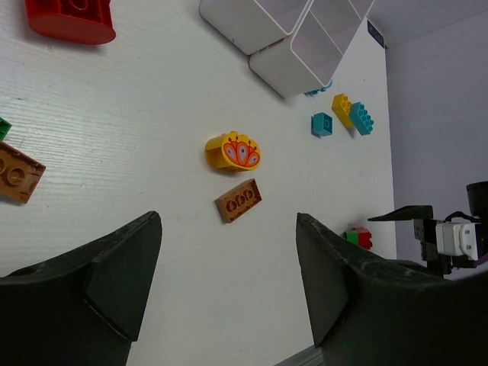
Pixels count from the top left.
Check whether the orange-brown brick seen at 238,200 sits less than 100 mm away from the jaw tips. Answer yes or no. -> no
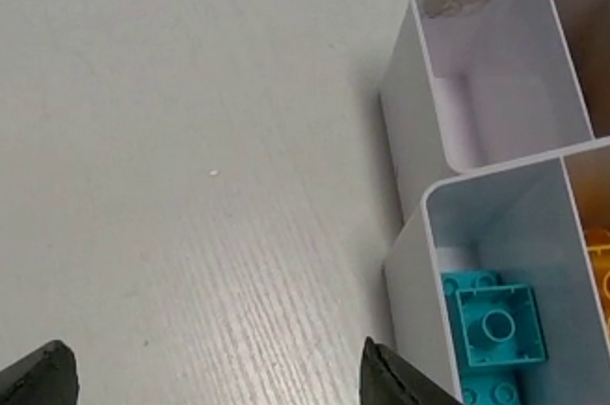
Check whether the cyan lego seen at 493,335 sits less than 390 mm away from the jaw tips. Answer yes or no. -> yes
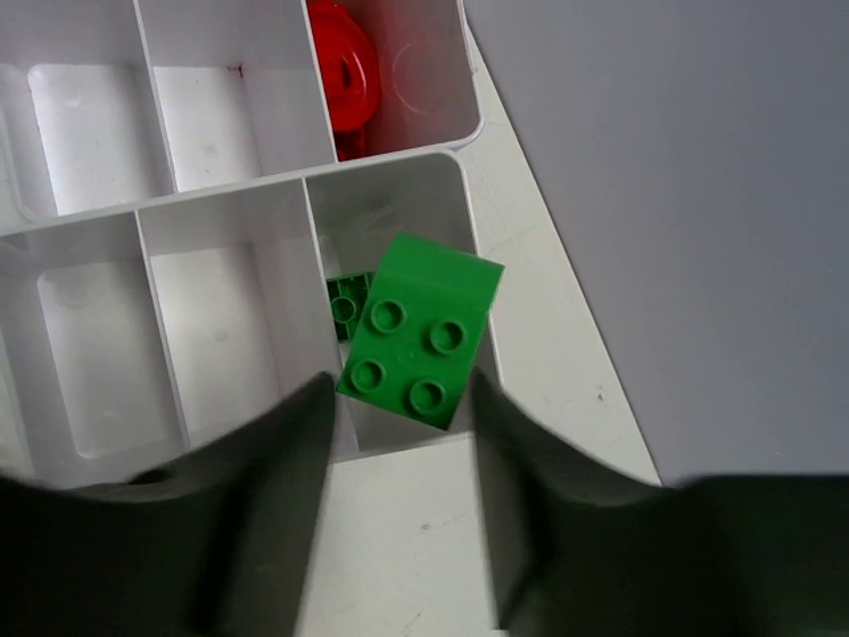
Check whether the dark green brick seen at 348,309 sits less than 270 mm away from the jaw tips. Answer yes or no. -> yes
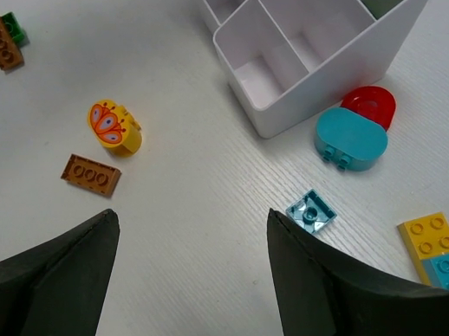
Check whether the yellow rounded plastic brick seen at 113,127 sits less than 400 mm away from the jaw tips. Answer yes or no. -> yes
